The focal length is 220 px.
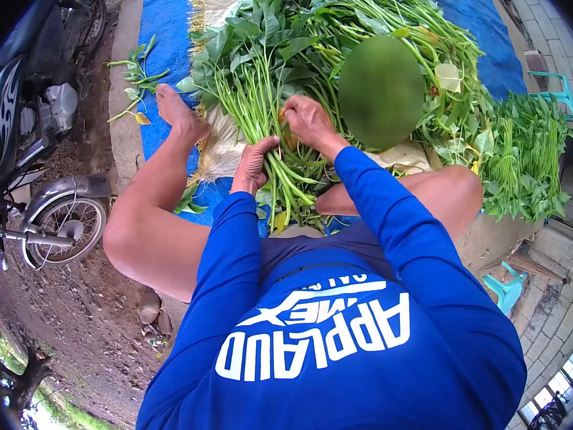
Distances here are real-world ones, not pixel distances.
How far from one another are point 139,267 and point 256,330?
0.716 feet

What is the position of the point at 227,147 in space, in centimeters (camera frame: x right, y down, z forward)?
(-18.0, -20.5, 63.1)

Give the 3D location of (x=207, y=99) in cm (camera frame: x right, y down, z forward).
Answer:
(-24.5, -35.6, 58.1)

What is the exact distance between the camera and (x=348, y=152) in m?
0.38

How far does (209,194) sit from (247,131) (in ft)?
0.92

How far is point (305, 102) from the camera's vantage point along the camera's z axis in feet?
1.33

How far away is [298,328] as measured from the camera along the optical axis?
237 millimetres

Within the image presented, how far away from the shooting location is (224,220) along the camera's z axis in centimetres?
39.3

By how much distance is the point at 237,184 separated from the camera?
0.45m

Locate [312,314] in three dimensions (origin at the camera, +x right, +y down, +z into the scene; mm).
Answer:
(35, 133, 273)

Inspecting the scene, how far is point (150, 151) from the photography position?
0.62 m

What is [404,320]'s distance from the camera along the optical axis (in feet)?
0.61

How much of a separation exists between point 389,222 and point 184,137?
1.706ft

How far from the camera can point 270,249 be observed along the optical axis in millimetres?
475

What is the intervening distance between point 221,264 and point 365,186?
10.46 inches

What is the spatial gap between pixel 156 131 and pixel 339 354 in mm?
770

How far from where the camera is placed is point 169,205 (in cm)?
38.4

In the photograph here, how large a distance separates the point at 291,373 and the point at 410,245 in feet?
0.75
